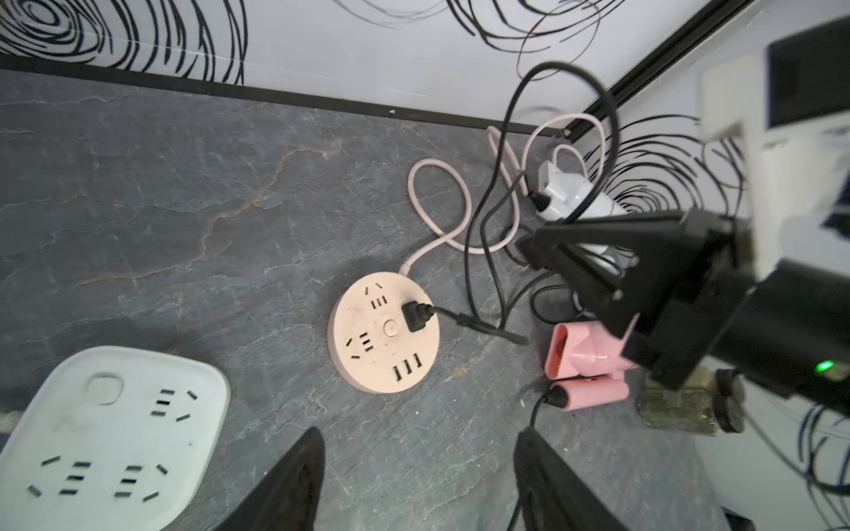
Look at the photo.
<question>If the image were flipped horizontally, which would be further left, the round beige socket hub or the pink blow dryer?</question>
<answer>The pink blow dryer.</answer>
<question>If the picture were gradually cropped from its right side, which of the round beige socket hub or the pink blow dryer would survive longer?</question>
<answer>The round beige socket hub.</answer>
